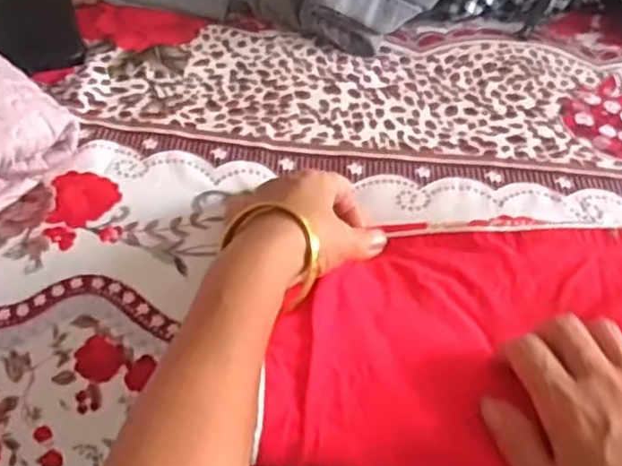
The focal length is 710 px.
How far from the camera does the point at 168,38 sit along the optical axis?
57.9 centimetres

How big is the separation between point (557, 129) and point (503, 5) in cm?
15.4

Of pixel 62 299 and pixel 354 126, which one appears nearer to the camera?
pixel 62 299

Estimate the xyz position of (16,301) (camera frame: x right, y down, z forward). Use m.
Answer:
(-0.165, 0.037, 0.413)

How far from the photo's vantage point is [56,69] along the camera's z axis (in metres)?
0.550

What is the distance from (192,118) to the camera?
1.716 ft

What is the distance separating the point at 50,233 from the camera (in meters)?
0.444

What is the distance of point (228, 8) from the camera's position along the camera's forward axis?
0.603 metres

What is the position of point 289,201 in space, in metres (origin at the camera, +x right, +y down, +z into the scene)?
(-0.011, -0.018, 0.392)

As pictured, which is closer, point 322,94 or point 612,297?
point 612,297

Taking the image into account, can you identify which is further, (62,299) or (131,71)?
(131,71)

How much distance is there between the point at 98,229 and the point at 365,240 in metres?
0.165

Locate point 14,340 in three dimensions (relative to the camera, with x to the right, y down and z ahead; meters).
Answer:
(-0.159, 0.056, 0.399)

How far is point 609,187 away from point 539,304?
129mm

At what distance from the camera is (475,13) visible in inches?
23.72

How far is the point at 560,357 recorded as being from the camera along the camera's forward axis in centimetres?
35.4

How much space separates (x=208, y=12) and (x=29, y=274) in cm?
28.8

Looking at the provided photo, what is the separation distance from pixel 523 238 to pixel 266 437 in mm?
199

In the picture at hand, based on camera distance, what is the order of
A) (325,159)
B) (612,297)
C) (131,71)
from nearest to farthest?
(612,297) < (325,159) < (131,71)

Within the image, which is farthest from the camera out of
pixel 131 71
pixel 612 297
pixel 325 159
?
pixel 131 71

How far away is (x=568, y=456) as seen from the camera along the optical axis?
325mm

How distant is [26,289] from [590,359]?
12.10 inches

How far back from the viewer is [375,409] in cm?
36.3
